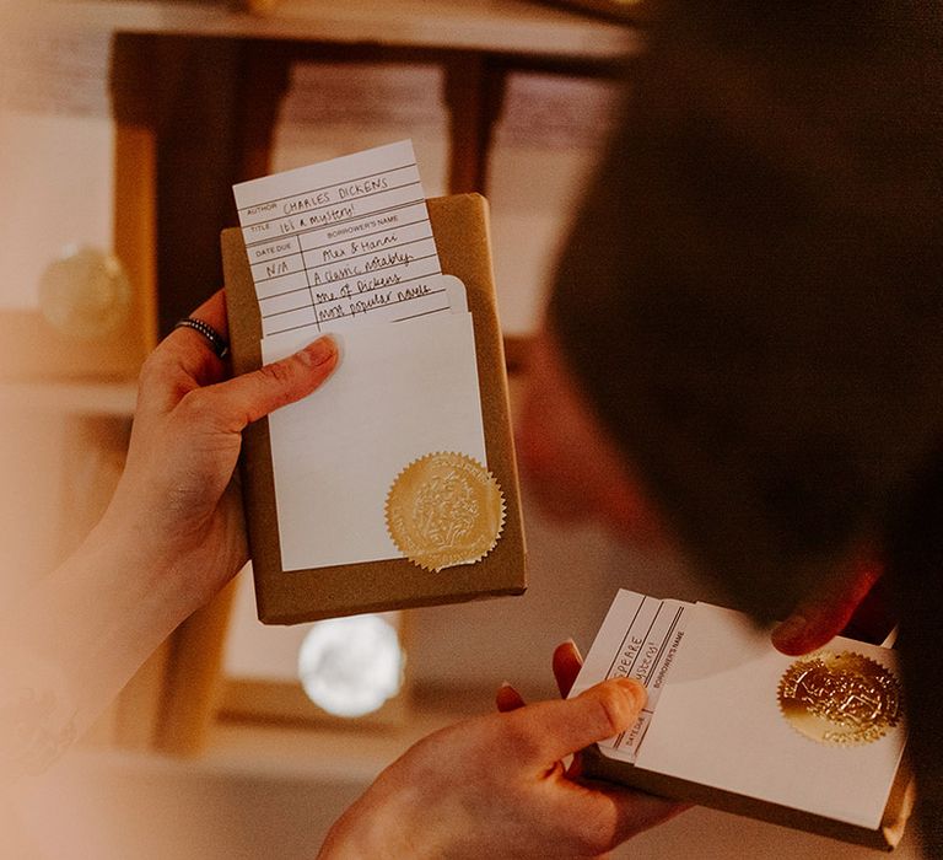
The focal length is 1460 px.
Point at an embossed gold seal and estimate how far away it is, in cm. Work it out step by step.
Location: (840, 698)
Endpoints: (779, 689), (901, 708)
Size in the image = √((901 − 779)² + (708 − 689)²) = 123 px
Real size ≈ 5.1 cm
Depth = focal length × real size / size in the image = 1460 × 5.1 / 123 = 60.5 cm
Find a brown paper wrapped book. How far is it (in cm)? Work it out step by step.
Location: (499, 449)
Endpoints: (370, 611), (429, 202)
Size in the image = √((429 − 370)² + (611 − 202)²) = 413 px
Real size ≈ 16.9 cm
Depth = focal length × real size / size in the image = 1460 × 16.9 / 413 = 59.7 cm
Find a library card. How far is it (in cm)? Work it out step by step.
Location: (341, 243)
Endpoints: (246, 248), (432, 238)
Size in the image = √((432 − 246)² + (248 − 238)²) = 186 px
Real size ≈ 7.7 cm
Depth = focal length × real size / size in the image = 1460 × 7.7 / 186 = 60.4 cm
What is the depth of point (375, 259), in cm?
59.9
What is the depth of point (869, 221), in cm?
43.0
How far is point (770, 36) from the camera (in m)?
0.447
